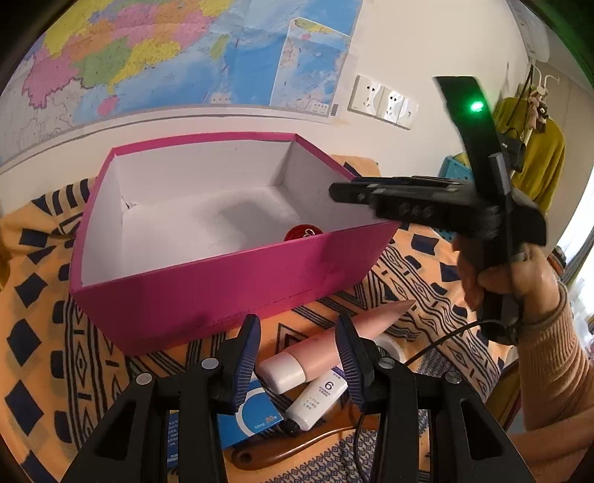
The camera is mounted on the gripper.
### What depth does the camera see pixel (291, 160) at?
approximately 36cm

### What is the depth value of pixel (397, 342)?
approximately 23cm

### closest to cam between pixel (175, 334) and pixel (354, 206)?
pixel (175, 334)

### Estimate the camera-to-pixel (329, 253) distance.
approximately 19cm

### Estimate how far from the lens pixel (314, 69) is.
approximately 30cm

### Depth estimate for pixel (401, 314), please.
approximately 22cm

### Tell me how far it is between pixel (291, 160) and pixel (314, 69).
approximately 19cm

